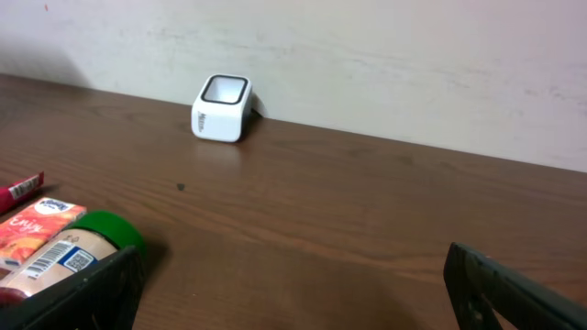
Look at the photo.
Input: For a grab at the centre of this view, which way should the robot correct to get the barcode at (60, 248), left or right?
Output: left
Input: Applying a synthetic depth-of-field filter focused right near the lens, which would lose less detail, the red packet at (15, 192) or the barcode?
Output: the barcode
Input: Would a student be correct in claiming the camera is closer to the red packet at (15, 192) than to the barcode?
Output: no
